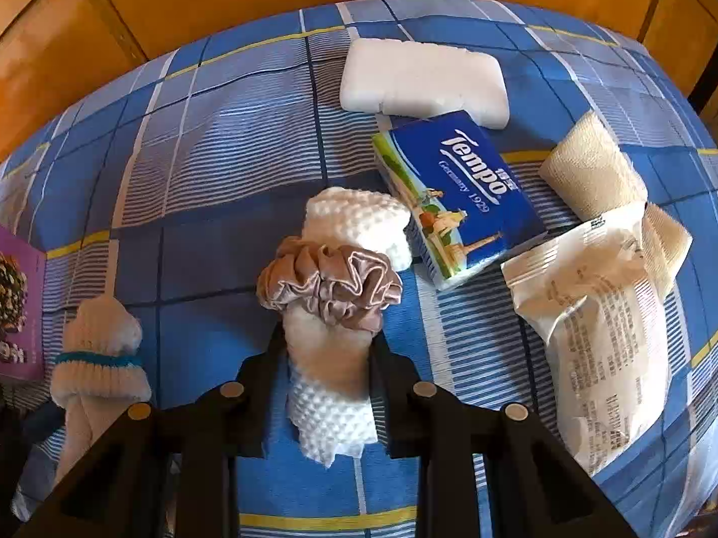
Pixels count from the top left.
Q: Teleop here, how wide is the mauve scrunchie seen at (346,286) so I can set the jaws? No need to be exact.
A: 25 millimetres
Q: Can you estimate how long the mauve scrunchie seen at (346,286) is? No need to be exact.
A: 49 millimetres
Q: Need the farther of the tissue pack seen at (474,218) and the white cloth seen at (390,77) from the camera.
A: The white cloth
